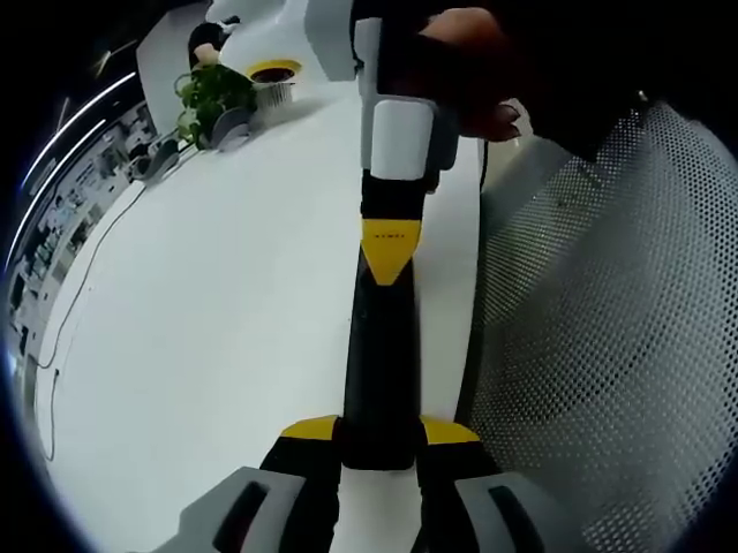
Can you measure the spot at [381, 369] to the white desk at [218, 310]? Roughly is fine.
0.14 m
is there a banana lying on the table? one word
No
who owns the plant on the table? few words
Can't tell from the photo.
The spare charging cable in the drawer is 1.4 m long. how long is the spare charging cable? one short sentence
The spare charging cable is 1.4 m long.
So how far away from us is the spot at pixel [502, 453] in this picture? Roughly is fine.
0.11 m
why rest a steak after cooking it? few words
So it keeps its juices.
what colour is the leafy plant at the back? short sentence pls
The leafy plant is green.
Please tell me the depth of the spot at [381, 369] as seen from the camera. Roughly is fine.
0.12 m
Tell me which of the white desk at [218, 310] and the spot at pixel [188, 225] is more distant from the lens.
the spot at pixel [188, 225]
